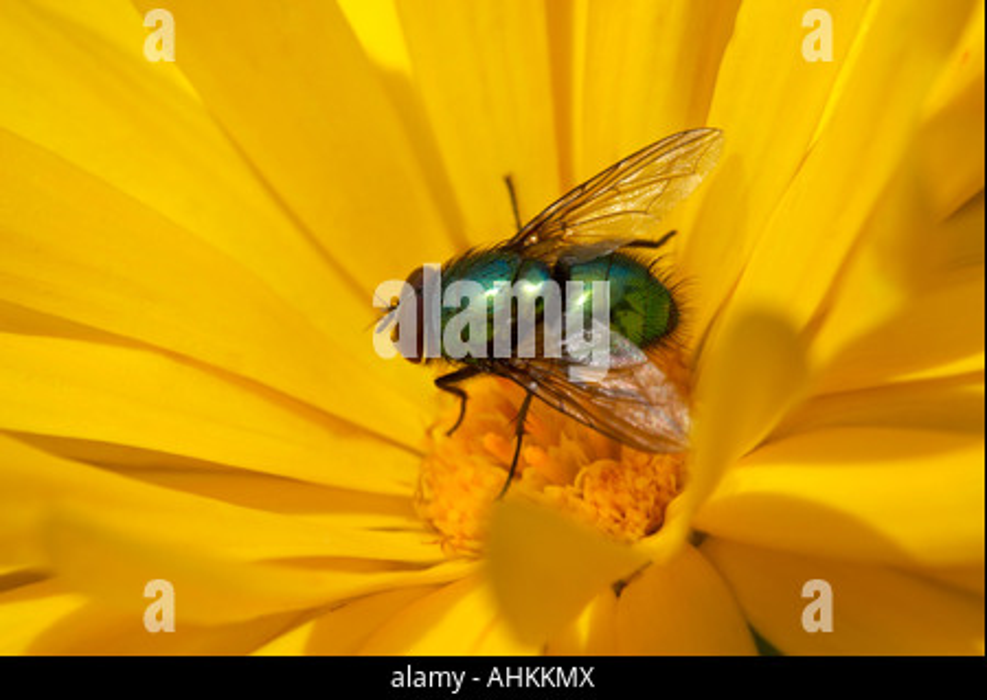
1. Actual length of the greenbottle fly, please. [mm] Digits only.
12
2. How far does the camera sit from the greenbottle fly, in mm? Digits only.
66
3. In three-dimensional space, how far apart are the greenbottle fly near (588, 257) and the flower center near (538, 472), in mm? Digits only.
8
